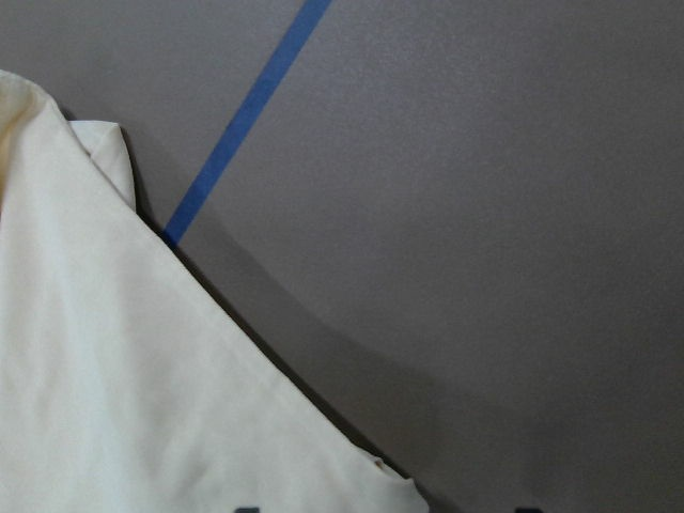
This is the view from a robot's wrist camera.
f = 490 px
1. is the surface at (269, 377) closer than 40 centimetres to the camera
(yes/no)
yes
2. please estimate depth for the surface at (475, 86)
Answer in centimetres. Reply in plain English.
The range from the camera to the surface at (475, 86) is 16.4 centimetres.
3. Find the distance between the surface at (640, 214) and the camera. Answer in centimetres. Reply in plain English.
Relative to the camera, the surface at (640, 214) sits at a depth of 14.4 centimetres.
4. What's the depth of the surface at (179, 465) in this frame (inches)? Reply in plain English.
In this image, the depth of the surface at (179, 465) is roughly 7.5 inches.
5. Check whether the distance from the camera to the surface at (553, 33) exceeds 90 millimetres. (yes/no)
yes
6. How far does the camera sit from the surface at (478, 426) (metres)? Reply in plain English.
The surface at (478, 426) is at a depth of 0.160 metres.
